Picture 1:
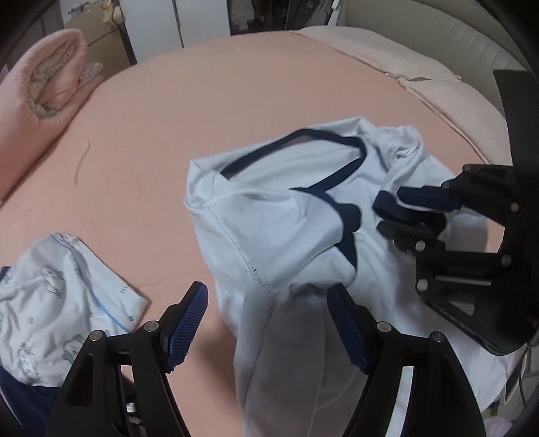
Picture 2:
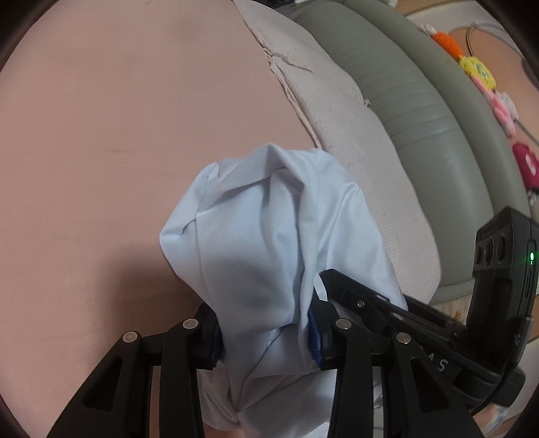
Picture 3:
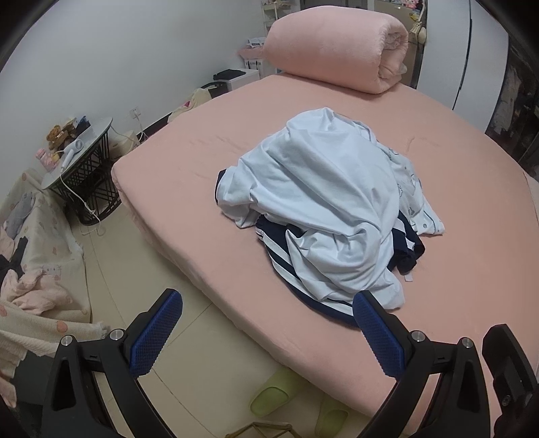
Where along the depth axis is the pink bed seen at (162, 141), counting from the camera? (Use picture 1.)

21.9 cm

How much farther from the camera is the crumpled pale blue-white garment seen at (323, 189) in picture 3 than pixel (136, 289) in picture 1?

12.7 cm

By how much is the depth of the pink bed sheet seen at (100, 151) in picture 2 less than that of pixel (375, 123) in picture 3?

45.7 cm

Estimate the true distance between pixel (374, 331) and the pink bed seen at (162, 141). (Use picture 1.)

27.6 cm

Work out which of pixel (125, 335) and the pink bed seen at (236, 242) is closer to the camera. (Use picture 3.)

Pixel (125, 335)

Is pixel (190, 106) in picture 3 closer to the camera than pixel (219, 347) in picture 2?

No

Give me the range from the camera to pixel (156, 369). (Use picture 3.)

58.6 cm

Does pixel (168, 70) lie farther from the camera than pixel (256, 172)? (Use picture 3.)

Yes

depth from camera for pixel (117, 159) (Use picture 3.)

113.1 cm

